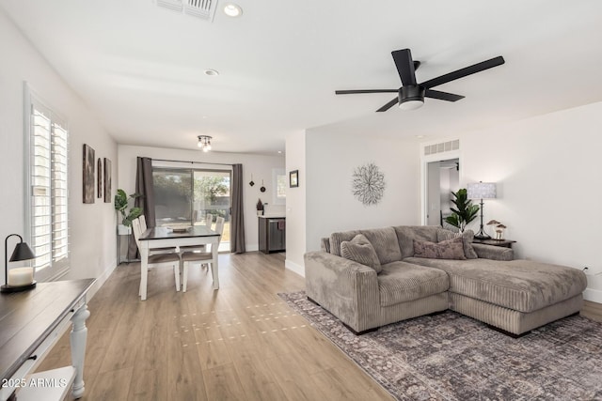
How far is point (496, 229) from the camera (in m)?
4.611
